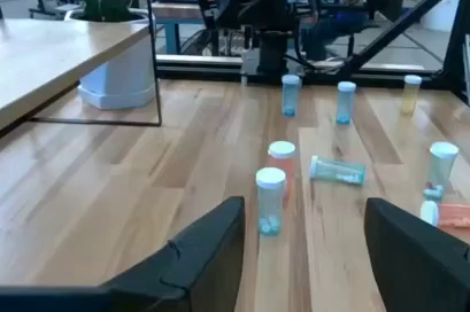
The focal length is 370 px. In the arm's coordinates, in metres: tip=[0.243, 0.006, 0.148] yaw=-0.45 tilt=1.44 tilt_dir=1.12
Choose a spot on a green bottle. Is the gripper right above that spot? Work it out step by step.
Green bottle: at (338, 171)
Going straight down, the gripper lands: below the picture
Gap right in the picture ≈ 0.063 m
Gap up in the picture ≈ 0.288 m
Picture right, in the arm's axes = (cos(yaw), sin(yaw)) = (cos(-0.45), sin(-0.45)) = (0.900, -0.435)
Picture up, in the arm's axes = (-sin(yaw), cos(yaw)) = (0.435, 0.900)
Move = gap right * picture right + gap up * picture up = 0.063 * (0.900, -0.435) + 0.288 * (0.435, 0.900) = (0.182, 0.232) m
Target = tip + move = (0.243, 0.006) + (0.182, 0.232) = (0.425, 0.238) m
Length of the move = sqrt(0.182^2 + 0.232^2) = 0.295 m
Lined up (within 0.02 m)? 0.295 >= 0.02, so no
